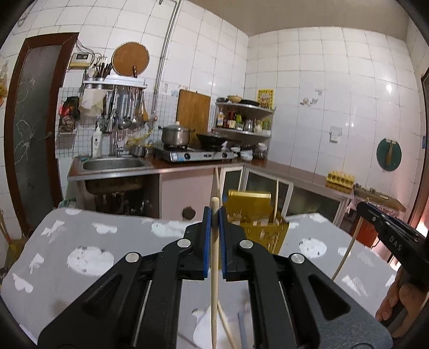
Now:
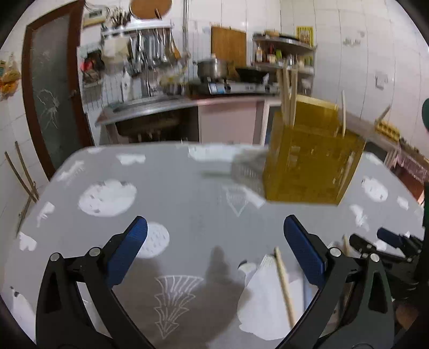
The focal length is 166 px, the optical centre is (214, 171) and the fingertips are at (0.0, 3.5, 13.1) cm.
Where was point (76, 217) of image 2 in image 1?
[67, 272]
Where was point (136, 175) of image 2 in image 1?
[111, 244]
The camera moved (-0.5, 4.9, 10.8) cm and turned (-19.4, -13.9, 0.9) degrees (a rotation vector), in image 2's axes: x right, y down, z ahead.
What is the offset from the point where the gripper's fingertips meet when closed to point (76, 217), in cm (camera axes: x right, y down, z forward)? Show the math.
Match in image 1: (67, 272)
Lens distortion: too large to triangulate
Depth ≈ 20.1 cm
Right of the camera ≈ -23.4 cm
Down from the camera ≈ 7.8 cm
Offset = (right, down, depth) - fingertips = (-23.4, 7.8, 20.1) - (0.0, 3.5, 13.1) = (-23.4, 4.3, 7.0) cm
Between the fingers? no
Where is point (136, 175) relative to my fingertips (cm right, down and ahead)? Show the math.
Match in image 1: (111, 244)
Lens distortion: too large to triangulate
Depth ≈ 30.4 cm
Right of the camera ≈ -15.4 cm
Down from the camera ≈ 0.9 cm
Offset = (right, down, depth) - fingertips = (-15.4, 0.9, 30.4) - (0.0, 3.5, 13.1) = (-15.4, -2.6, 17.3) cm
Between the fingers? no
